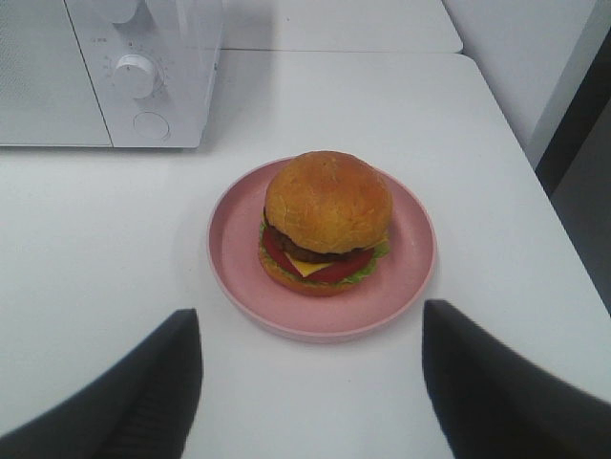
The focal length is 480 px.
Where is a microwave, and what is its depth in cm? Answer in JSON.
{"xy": [98, 72], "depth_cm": 45.3}
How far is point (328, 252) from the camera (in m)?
0.372
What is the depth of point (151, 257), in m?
0.443
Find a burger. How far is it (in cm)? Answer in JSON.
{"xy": [323, 238], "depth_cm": 35.9}
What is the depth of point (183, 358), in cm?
9.9
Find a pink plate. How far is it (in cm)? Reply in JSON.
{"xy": [347, 316], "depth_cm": 39.6}
